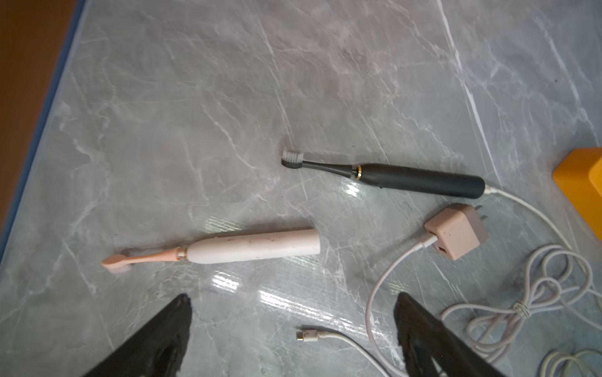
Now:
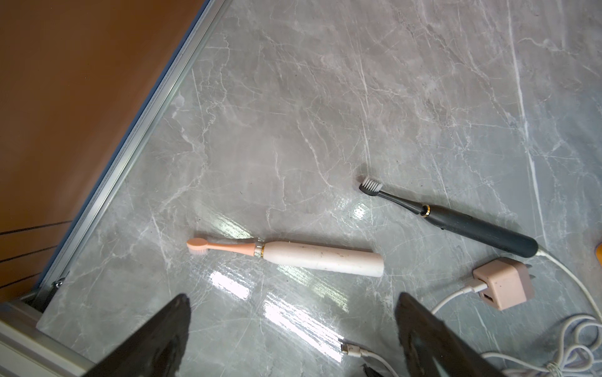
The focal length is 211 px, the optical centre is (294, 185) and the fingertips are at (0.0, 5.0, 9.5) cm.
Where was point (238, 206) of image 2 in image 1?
[156, 211]
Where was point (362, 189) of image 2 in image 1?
[284, 163]
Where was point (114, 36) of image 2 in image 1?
out of view
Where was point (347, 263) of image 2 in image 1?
[280, 247]
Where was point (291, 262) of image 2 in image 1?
[221, 258]
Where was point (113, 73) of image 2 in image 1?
out of view
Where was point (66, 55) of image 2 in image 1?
out of view
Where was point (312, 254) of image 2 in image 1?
[240, 245]
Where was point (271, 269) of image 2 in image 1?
[206, 270]
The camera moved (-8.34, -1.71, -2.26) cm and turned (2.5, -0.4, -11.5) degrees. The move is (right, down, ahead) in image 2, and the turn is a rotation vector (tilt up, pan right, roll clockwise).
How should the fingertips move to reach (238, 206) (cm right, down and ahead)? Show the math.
Match in image 1: (156, 211)
Lens distortion: small
With the camera's turn undone = (156, 211) rotated by (-2.5, 0.4, 11.5) degrees = (154, 192)
Shift in x = 154 - 238 = -84 px
Pixels from centre = 154 - 294 = -140 px
Depth = (focal length × move right - pixels from centre × move ahead) / shift = (211 × (-8.34) - (-140) × (-2.26)) / (-84) = (-1759.74 - 316.4) / (-84) = -2076.14 / (-84) = 24.7 cm
Right of the camera = (x - centre x) × depth / focal length = (238 - 294) × 24.7 / 211 = -6.6 cm
Down from the camera = (y - centre y) × depth / focal length = (206 - 185) × 24.7 / 211 = 2.5 cm
Offset = (right, down, depth) - fingertips = (-6.6, 2.5, 24.7) - (0.0, 5.0, 9.5) = (-6.6, -2.5, 15.2) cm
Would closing now pinch that exact spot? no
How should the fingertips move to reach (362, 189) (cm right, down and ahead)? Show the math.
Match in image 1: (284, 163)
Lens distortion: small
With the camera's turn undone = (284, 163) rotated by (-2.5, 0.4, 11.5) degrees = (289, 171)
Shift in x = 289 - 362 = -73 px
Pixels from centre = 289 - 294 = -5 px
Depth = (focal length × move right - pixels from centre × move ahead) / shift = (211 × (-8.34) - (-5) × (-2.26)) / (-73) = (-1759.74 - 11.3) / (-73) = -1771.04 / (-73) = 24.3 cm
Right of the camera = (x - centre x) × depth / focal length = (362 - 294) × 24.3 / 211 = 7.8 cm
Down from the camera = (y - centre y) × depth / focal length = (189 - 185) × 24.3 / 211 = 0.5 cm
Offset = (right, down, depth) - fingertips = (7.8, 0.5, 24.3) - (0.0, 5.0, 9.5) = (7.8, -4.5, 14.8) cm
Would closing now pinch that exact spot? no
